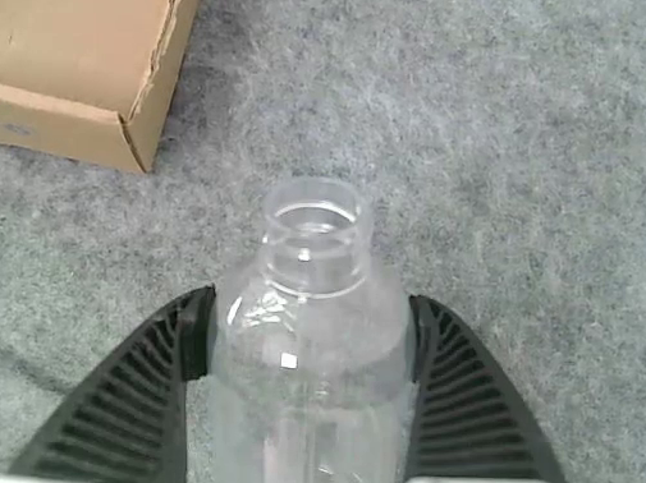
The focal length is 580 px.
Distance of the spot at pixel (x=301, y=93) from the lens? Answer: Measured from the camera, the spot at pixel (x=301, y=93) is 22.9 centimeters away.
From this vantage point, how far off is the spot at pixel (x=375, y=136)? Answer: The camera sees the spot at pixel (x=375, y=136) at a depth of 22.9 centimeters.
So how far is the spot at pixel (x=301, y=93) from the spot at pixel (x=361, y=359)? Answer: The direct distance between the spot at pixel (x=301, y=93) and the spot at pixel (x=361, y=359) works out to 13.6 centimeters.
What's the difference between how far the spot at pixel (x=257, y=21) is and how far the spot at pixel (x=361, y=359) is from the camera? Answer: From the viewpoint, the spot at pixel (x=257, y=21) is farther than the spot at pixel (x=361, y=359) by approximately 11.0 centimeters.
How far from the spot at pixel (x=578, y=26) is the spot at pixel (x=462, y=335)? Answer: The direct distance between the spot at pixel (x=462, y=335) and the spot at pixel (x=578, y=26) works out to 19.6 centimeters.
